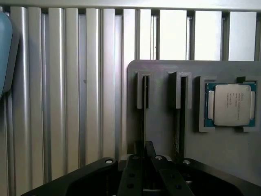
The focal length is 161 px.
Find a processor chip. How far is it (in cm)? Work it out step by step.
Location: (231, 104)
Edge pixels: (231, 126), (233, 84)
Size in pixels = sqrt((233 - 231)^2 + (126 - 84)^2) = 42 px
True size: about 4.2 cm
Distance from the camera = focal length * true size / size in pixels = 161 * 4.2 / 42 = 16.1 cm
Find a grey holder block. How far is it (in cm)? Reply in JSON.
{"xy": [163, 134], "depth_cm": 17.4}
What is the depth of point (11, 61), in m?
0.152
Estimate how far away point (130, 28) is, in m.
0.177
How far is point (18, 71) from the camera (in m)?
0.173
